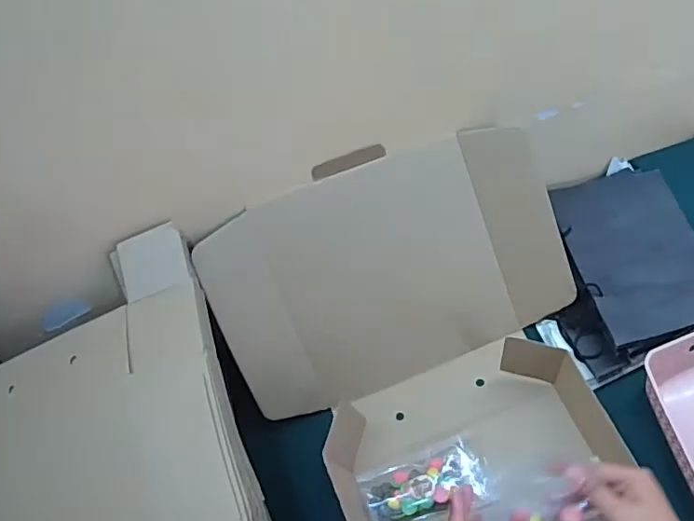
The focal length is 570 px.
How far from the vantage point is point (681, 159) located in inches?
34.00

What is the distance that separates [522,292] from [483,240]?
9.2cm

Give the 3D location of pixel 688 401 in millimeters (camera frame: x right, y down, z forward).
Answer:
(441, 197, 646)

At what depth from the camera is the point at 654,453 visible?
24.87 inches

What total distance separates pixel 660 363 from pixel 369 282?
41.2 cm

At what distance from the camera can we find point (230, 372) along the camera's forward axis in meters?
0.790

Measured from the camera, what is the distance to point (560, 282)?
0.753 m

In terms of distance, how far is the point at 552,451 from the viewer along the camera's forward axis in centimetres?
67.6

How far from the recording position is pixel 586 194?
0.853 metres

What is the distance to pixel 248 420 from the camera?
0.794 m

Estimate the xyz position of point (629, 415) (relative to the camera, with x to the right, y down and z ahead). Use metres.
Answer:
(0.364, 0.214, 0.675)

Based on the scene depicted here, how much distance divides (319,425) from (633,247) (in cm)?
52.8

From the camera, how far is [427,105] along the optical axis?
0.752m

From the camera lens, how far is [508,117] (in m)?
0.744

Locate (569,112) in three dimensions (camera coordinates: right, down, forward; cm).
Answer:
(31.6, -21.8, 76.4)
